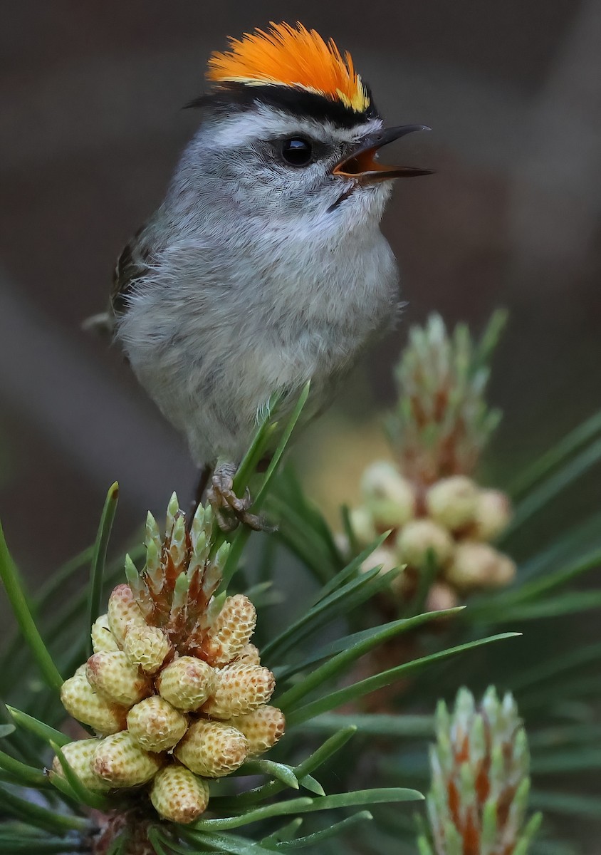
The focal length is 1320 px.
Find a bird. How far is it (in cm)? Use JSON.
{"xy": [263, 251], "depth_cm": 19.3}
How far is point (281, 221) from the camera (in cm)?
19.7
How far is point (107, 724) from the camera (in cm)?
13.0
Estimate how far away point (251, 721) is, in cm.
13.1
